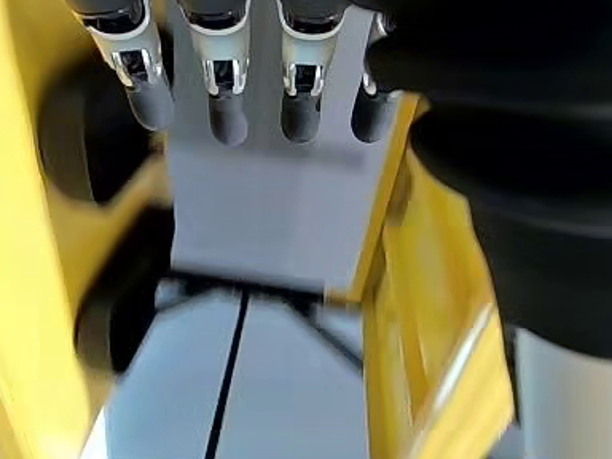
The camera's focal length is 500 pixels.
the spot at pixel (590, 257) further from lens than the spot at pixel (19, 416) No
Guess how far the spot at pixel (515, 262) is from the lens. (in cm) 6.7 centimeters
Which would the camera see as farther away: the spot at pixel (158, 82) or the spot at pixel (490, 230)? The spot at pixel (158, 82)
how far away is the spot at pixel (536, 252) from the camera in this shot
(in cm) 6.5 centimeters
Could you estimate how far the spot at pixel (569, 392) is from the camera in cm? 7.0 centimeters
